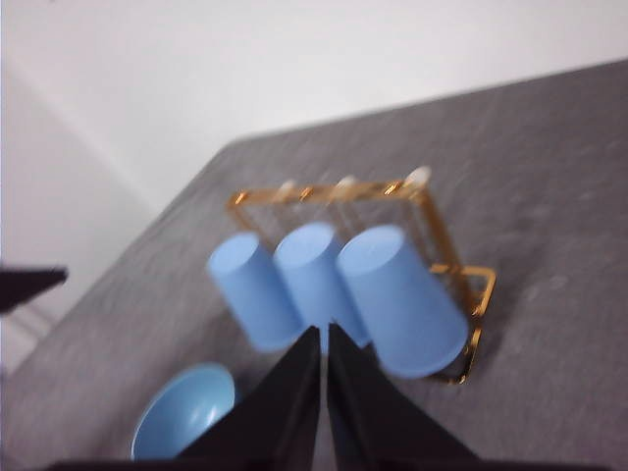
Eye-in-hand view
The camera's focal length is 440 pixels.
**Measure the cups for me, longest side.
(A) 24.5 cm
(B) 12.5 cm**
(B) 12.5 cm

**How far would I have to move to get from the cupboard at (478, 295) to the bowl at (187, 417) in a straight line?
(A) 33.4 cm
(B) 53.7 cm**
(A) 33.4 cm

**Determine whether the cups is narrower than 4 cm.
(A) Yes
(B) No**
(B) No

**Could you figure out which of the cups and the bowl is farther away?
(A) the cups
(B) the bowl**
(B) the bowl

